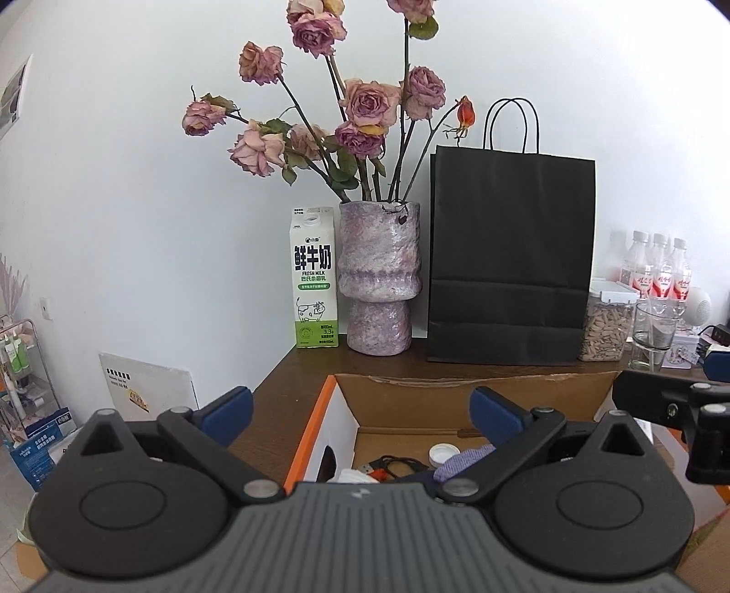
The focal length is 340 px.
Of the milk carton at 313,225 and the black paper bag at 513,219, the narrower object in reality is the milk carton.
Carrying the white flip lid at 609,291 to the flower vase means a horizontal move to the left in the frame.
The photo shows the black paper bag at 513,219, relative to the flower vase, on the right.
Left/right direction to push the white flip lid to the milk carton at 313,225: left.
